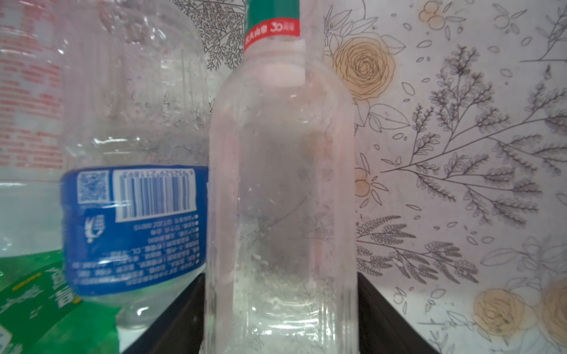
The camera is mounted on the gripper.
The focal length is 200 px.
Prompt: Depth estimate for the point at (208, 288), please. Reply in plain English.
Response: The range from the camera to the point at (208, 288) is 0.07 metres.

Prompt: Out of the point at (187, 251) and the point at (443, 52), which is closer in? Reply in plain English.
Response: Out of the point at (187, 251) and the point at (443, 52), closest to the camera is the point at (187, 251).

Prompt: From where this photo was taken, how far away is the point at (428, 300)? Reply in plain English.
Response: The z-distance from the camera to the point at (428, 300) is 0.12 metres.

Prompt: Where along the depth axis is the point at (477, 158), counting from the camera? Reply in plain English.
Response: The picture puts the point at (477, 158) at a depth of 0.12 metres.

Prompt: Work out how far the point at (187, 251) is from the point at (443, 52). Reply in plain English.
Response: distance from the point at (187, 251) to the point at (443, 52) is roughly 0.18 metres

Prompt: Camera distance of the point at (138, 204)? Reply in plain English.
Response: Relative to the camera, the point at (138, 204) sits at a depth of 0.08 metres.

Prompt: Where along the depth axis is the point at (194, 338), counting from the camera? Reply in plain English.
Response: The point at (194, 338) is at a depth of 0.08 metres.

